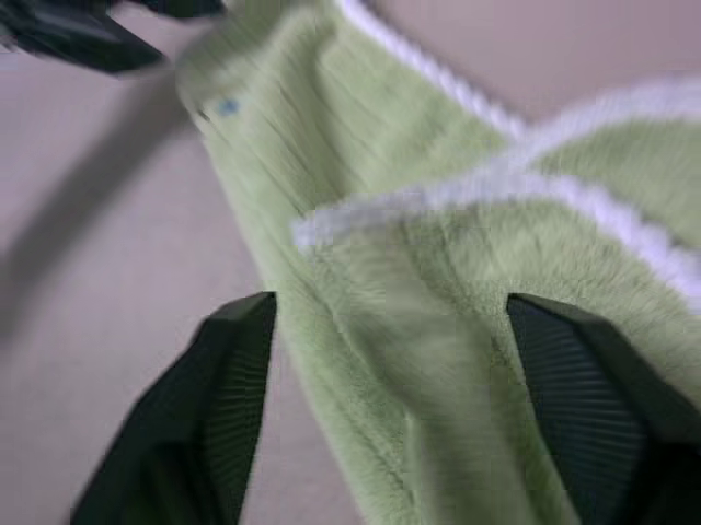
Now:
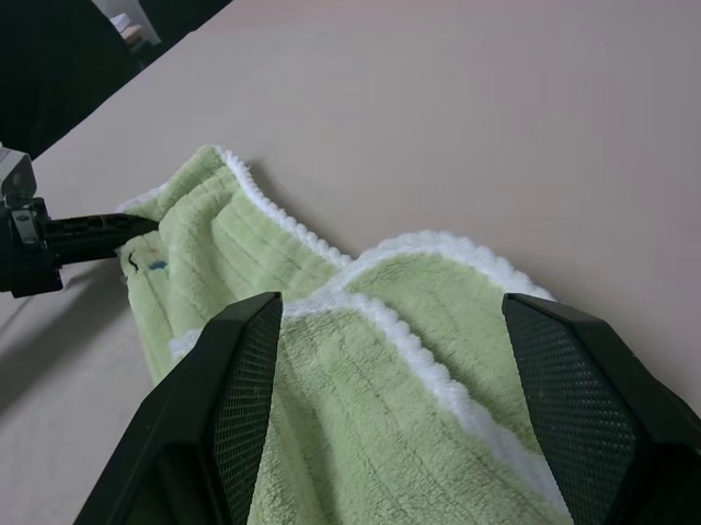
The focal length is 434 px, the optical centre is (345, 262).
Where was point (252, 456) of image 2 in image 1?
on the gripper
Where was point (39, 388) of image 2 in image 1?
[109, 250]
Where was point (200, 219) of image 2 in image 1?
[287, 60]
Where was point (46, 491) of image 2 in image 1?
[130, 359]
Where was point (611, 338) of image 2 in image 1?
on the gripper
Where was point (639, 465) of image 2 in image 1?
on the gripper
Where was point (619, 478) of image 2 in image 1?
on the gripper
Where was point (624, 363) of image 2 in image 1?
on the gripper
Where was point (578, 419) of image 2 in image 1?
on the gripper
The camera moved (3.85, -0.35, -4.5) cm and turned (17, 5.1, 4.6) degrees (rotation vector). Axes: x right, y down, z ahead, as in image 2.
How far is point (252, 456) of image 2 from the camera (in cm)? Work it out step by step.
Match in image 1: it moves with the camera, so can't triangulate
Depth by eye ≈ 7.5 cm
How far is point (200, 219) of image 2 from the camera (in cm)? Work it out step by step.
Match in image 1: (287, 60)
Lens distortion: small
Without the rotation = (287, 60) rotated by (-17, -5.1, -4.6) degrees = (243, 206)
Disparity in x = 243 - 200 = 43 px
Pixels from centre = 243 - 345 = -102 px
Depth = (focal length · move right - pixels from centre · move ahead) / disparity = (434 · 3.85 - (-102) · (-4.5)) / 43 = (1670.9 - 459) / 43 = 1211.9 / 43 = 28.2 cm
